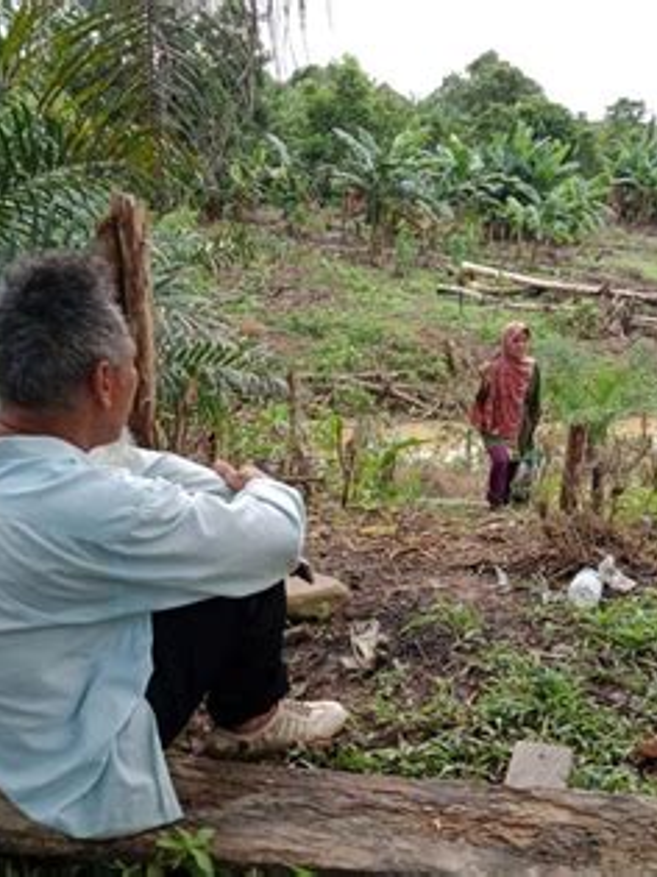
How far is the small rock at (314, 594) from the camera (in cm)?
377.9
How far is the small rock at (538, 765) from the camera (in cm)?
288.1
